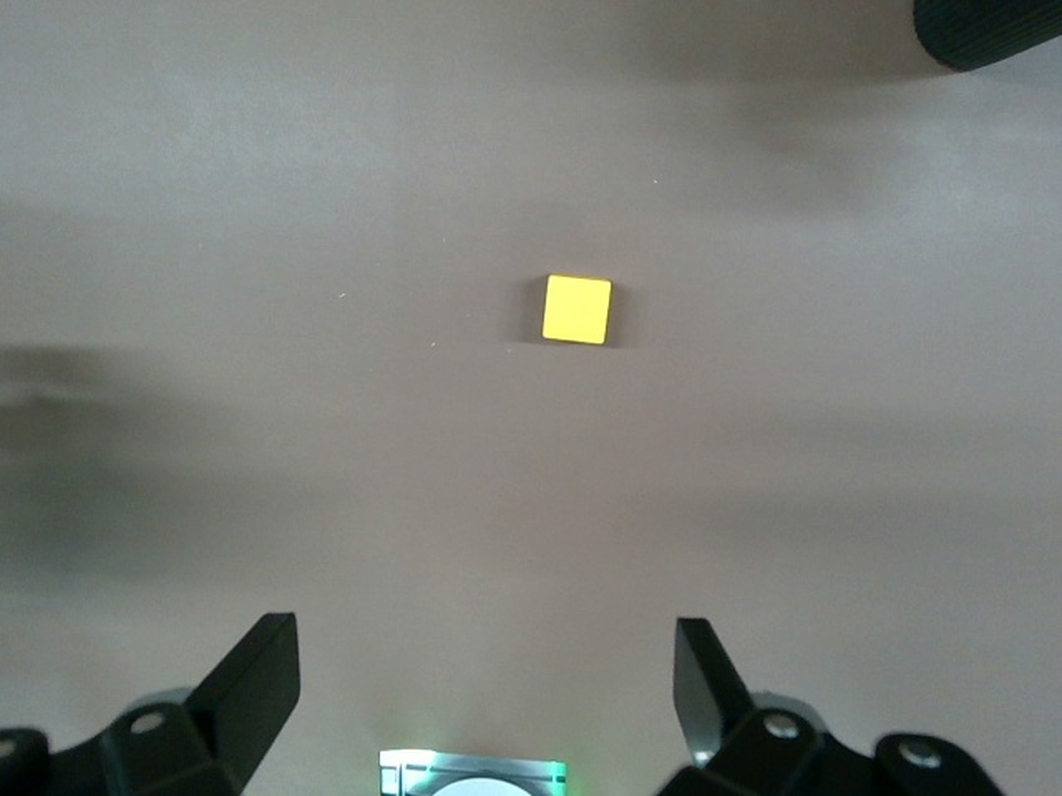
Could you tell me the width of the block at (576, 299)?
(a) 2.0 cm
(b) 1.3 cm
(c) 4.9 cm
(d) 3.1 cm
c

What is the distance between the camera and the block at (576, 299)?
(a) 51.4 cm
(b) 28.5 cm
a

